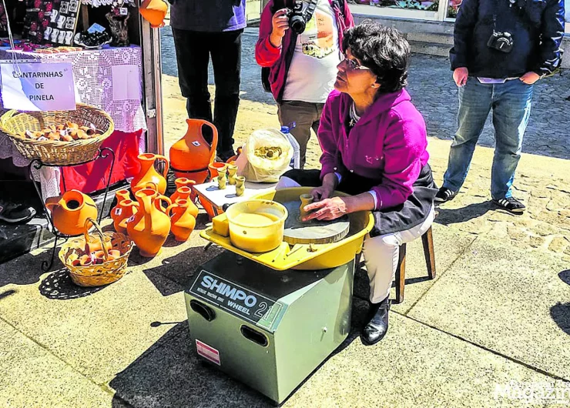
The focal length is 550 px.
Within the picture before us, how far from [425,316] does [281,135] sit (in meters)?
1.35

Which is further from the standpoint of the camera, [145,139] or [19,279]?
[145,139]

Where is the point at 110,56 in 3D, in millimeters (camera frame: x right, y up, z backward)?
(-1126, 952, -3529)

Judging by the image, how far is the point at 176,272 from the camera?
3207 millimetres

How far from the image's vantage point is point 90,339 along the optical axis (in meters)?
2.65

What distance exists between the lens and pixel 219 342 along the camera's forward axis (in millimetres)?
2316

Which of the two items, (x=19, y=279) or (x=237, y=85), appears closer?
(x=19, y=279)

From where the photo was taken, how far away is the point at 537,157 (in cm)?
544

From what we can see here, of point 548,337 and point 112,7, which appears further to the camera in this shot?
point 112,7

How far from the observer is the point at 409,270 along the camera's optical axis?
10.9 ft

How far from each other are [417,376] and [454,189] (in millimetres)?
2202

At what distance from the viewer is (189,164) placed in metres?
3.80

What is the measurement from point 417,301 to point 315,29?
68.0 inches

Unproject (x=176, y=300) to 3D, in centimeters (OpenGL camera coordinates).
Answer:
(-59, -52, -295)

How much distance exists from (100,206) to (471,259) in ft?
8.07

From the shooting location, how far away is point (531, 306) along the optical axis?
9.80 ft

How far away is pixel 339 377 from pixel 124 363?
0.98m

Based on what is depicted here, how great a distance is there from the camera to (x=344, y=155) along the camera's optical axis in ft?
8.87

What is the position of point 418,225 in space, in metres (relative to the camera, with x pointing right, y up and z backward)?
(0.64, -0.10, -2.60)

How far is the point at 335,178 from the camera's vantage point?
268 cm

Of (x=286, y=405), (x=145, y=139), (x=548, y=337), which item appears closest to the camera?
(x=286, y=405)

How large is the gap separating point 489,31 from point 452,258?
155 centimetres

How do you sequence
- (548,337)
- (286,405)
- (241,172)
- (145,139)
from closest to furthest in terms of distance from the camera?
(286,405) < (548,337) < (241,172) < (145,139)
